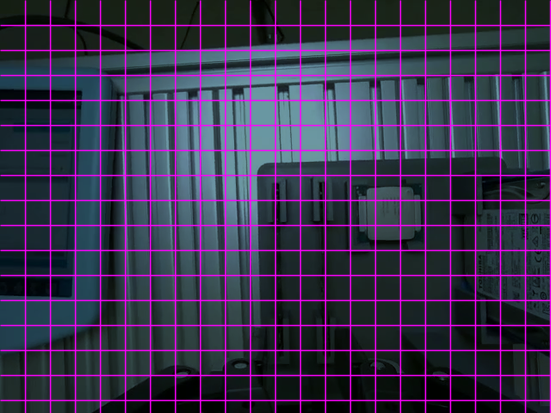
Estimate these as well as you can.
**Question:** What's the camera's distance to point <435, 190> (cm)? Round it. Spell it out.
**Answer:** Twenty-eight centimetres.

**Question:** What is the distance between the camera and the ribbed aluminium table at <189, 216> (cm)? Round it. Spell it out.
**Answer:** Thirty centimetres.

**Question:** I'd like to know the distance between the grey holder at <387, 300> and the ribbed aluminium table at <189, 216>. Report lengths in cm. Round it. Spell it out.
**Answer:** Eighteen centimetres.

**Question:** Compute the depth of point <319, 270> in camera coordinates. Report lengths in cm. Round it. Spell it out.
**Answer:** Twenty-eight centimetres.

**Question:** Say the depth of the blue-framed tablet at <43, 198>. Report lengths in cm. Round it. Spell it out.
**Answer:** Twenty-seven centimetres.

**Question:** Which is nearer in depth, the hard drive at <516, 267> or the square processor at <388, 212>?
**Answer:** The hard drive.

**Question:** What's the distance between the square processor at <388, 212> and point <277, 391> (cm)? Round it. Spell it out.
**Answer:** Sixteen centimetres.

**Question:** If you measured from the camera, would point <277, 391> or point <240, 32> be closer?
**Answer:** Point <277, 391>.

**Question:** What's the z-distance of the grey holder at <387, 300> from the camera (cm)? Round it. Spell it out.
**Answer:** Twenty-eight centimetres.

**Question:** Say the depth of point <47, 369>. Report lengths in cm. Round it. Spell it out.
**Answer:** Thirty centimetres.

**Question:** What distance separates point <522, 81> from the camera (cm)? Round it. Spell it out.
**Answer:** Twenty-nine centimetres.

